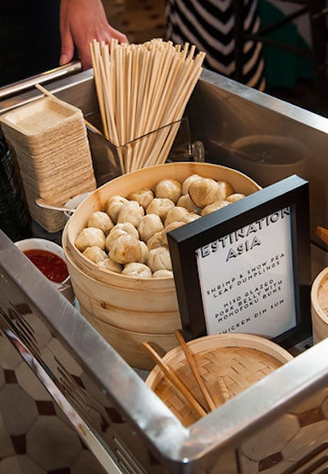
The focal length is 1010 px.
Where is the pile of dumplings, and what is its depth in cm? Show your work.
Pixel: (149, 225)
Edge pixels: (87, 257), (226, 182)
Size in the image = sqrt((226 - 87)^2 + (257 - 182)^2) = 158 px
Actual size: about 23.1 cm
Distance = focal length * actual size / size in the image = 1010 * 23.1 / 158 = 147.7 cm
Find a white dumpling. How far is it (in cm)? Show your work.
Pixel: (120, 232)
Edge pixels: (106, 239), (134, 226)
Size in the image = sqrt((134 - 106)^2 + (239 - 226)^2) = 31 px
Actual size: about 4.4 cm
Distance = focal length * actual size / size in the image = 1010 * 4.4 / 31 = 143.4 cm
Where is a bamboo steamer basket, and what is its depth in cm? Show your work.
Pixel: (126, 293)
Edge pixels: (111, 344), (167, 164)
Size in the image = sqrt((167 - 111)^2 + (344 - 164)^2) = 189 px
Actual size: about 26.1 cm
Distance = focal length * actual size / size in the image = 1010 * 26.1 / 189 = 139.5 cm
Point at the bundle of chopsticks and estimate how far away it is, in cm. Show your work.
Pixel: (143, 96)
Edge pixels: (133, 170), (151, 40)
Size in the image = sqrt((151 - 133)^2 + (170 - 40)^2) = 131 px
Actual size: about 21.6 cm
Distance = focal length * actual size / size in the image = 1010 * 21.6 / 131 = 166.5 cm
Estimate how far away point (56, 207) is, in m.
1.624
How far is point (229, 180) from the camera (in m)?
1.546
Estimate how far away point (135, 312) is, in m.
1.375
